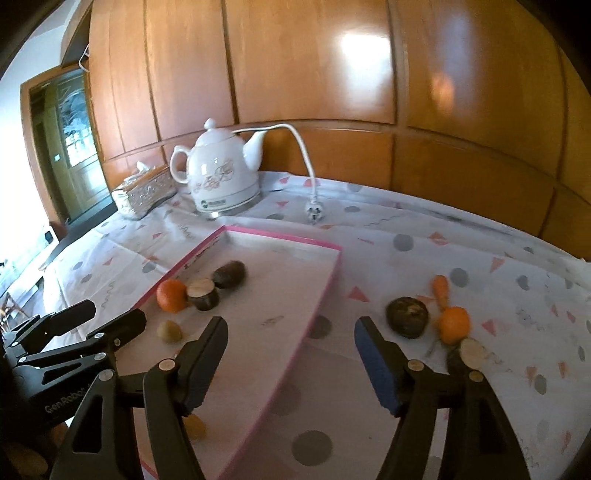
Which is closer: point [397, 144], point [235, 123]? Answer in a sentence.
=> Between point [397, 144] and point [235, 123], the lens is nearest to point [397, 144].
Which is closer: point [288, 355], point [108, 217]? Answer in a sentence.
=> Between point [288, 355] and point [108, 217], the lens is nearest to point [288, 355].
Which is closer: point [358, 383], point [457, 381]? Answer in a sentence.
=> Between point [358, 383] and point [457, 381], the lens is nearest to point [457, 381].
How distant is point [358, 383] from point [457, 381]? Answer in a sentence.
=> Between point [457, 381] and point [358, 383], the distance is 12.4 centimeters.
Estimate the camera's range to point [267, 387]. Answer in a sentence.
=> By my estimate, point [267, 387] is 17.0 centimeters from the camera.
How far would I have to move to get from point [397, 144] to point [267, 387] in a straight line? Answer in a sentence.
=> From point [397, 144] to point [267, 387] it is 44.5 centimeters.
